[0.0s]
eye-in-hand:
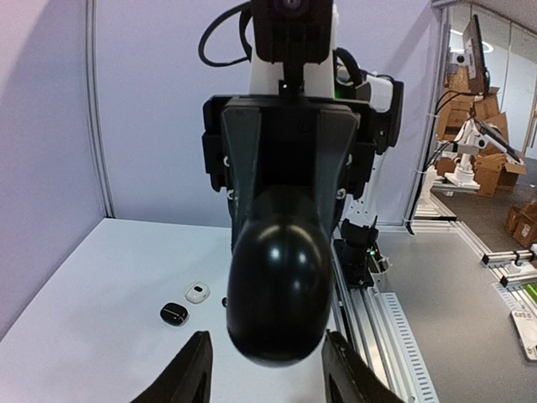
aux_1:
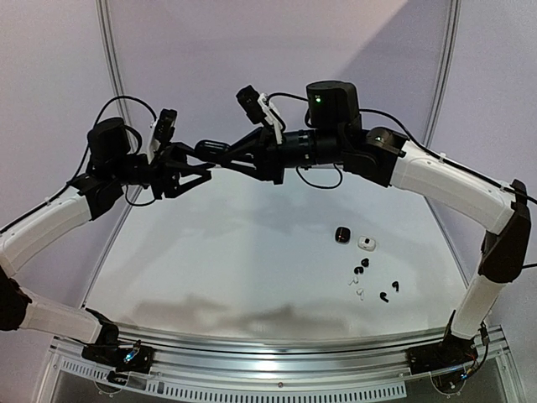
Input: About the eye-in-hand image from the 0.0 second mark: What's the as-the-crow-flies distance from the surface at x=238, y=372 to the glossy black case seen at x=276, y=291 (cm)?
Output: Looks like 46.4 cm.
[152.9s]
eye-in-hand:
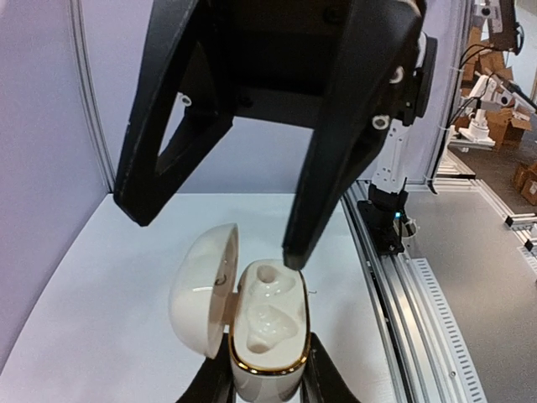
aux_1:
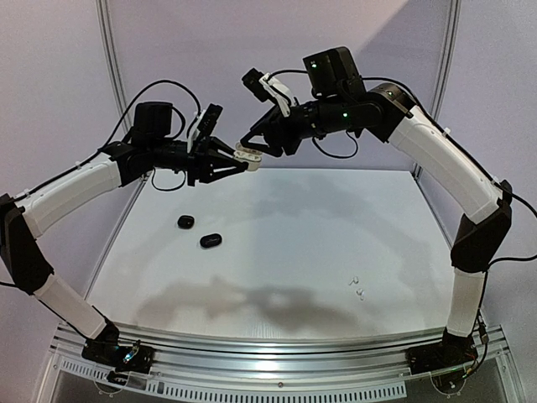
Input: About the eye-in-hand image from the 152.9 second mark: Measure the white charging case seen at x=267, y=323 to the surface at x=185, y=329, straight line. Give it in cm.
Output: That's roughly 2.2 cm.
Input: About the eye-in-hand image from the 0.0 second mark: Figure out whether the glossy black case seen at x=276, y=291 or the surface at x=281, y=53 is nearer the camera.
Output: Pretty sure it's the glossy black case seen at x=276, y=291.
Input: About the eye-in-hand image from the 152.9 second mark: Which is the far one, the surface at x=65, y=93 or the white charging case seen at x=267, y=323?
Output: The surface at x=65, y=93 is deeper.
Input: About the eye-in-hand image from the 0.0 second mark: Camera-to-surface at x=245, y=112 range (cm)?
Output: About 13.8 cm from the camera.
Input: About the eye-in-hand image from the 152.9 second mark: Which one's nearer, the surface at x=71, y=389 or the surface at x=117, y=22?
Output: The surface at x=71, y=389.
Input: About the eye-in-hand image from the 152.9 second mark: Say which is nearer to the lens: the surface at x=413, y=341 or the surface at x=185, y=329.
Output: The surface at x=185, y=329 is closest.
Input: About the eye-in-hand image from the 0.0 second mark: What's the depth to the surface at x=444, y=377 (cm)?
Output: The surface at x=444, y=377 sits about 38.9 cm away.
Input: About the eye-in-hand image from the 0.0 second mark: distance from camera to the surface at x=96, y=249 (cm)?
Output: About 70.2 cm.
